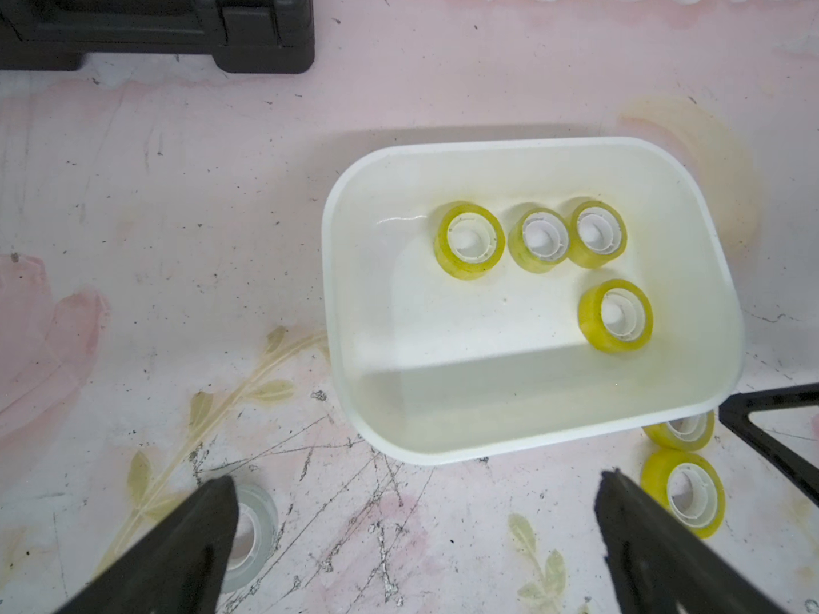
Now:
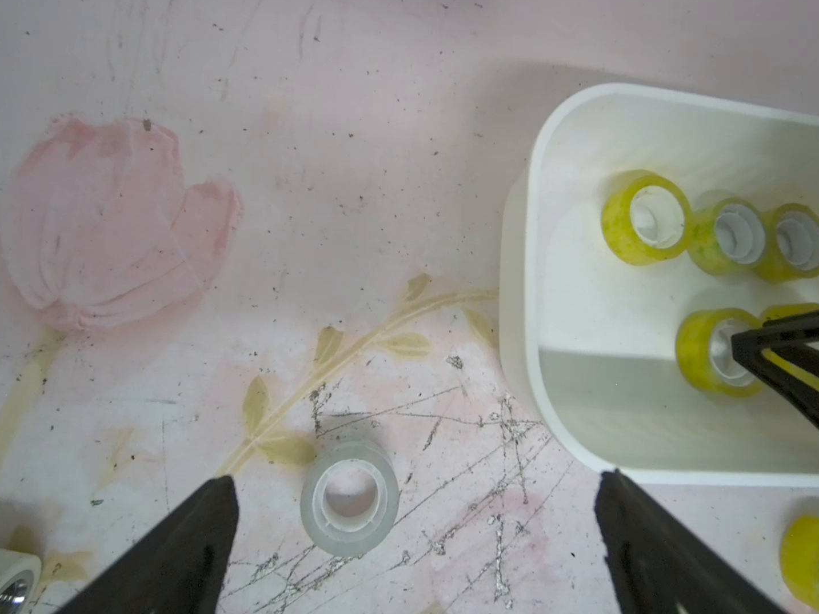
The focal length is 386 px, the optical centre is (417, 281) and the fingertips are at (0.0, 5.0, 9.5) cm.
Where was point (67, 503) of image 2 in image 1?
out of view
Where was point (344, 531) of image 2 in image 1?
[229, 570]
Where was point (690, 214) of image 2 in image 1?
[500, 229]
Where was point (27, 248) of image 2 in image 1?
out of view
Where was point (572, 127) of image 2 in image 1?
[369, 186]
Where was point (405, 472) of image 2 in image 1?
[286, 504]
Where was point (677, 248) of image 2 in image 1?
[493, 260]
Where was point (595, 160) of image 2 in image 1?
[414, 202]
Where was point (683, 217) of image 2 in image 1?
[495, 233]
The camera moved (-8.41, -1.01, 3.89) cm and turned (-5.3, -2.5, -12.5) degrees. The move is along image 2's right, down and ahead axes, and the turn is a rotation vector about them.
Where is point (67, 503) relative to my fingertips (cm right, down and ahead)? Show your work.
In image 1: out of view, so can't triangulate
Estimated depth ~ 18.0 cm
Right of the camera ~ -16.4 cm
Down from the camera ~ 9.7 cm
From the fingertips = (right, down, depth) - fingertips = (-16.4, 9.7, 18.0) - (0.0, 5.0, 9.5) = (-16.4, 4.7, 8.5) cm
If I closed now, would that point be between the fingertips? no
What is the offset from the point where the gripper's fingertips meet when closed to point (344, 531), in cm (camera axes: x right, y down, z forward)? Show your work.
In image 1: (229, 570)
Lens distortion: small
With the camera's turn undone = (229, 570) rotated by (5.3, 2.5, 12.5) degrees = (210, 472)
Disparity in x = 210 - 344 = -134 px
Pixels from centre = 210 - 417 = -207 px
Depth = (focal length * move right - pixels from centre * move ahead) / disparity = (386 * (-8.41) - (-207) * 3.89) / (-134) = (-3246.26 - (-805.23)) / (-134) = -2441.03 / (-134) = 18.2 cm
Right of the camera ~ -3.4 cm
Down from the camera ~ 11.1 cm
From the fingertips = (right, down, depth) - fingertips = (-3.4, 11.1, 18.2) - (0.0, 5.0, 9.5) = (-3.4, 6.1, 8.7) cm
If I closed now, would that point be between the fingertips? no
